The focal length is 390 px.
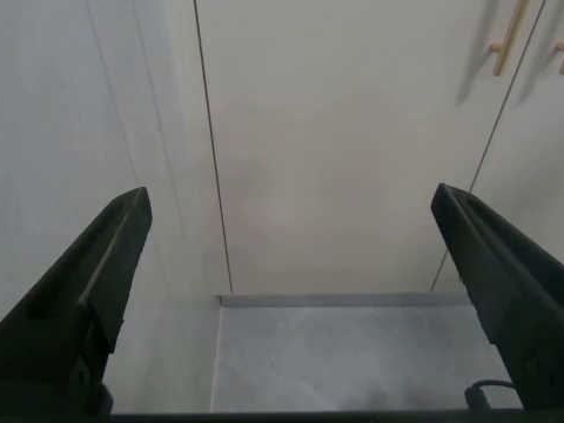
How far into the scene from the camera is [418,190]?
57.6 centimetres

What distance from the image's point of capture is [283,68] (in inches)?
17.73

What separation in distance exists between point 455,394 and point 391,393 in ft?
0.390

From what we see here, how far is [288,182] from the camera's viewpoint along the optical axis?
21.88 inches

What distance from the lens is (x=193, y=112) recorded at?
48.9 centimetres

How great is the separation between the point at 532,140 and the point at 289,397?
579mm

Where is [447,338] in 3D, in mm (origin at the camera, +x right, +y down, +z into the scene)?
(346, 268, 814)

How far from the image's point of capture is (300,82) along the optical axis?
0.462 m

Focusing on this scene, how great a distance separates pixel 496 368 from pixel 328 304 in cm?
35.0

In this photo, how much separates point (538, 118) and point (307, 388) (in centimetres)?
58.1

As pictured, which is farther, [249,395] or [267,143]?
[249,395]

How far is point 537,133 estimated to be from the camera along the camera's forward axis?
0.526 meters

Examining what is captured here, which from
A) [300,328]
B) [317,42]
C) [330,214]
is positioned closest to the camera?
[317,42]

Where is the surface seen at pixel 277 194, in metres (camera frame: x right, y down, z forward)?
(-0.007, -0.025, 0.568)

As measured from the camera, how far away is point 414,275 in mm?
724

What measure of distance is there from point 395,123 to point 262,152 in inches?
6.95

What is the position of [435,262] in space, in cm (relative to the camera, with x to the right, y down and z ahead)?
(27.5, 9.2, 70.0)

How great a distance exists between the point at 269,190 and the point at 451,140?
0.257m

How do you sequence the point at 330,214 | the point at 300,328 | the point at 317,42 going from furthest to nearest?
1. the point at 300,328
2. the point at 330,214
3. the point at 317,42

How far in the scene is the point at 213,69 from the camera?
0.451m

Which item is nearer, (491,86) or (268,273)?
(491,86)

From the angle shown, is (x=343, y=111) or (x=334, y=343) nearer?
(x=343, y=111)

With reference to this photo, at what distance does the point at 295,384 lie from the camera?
72.9cm
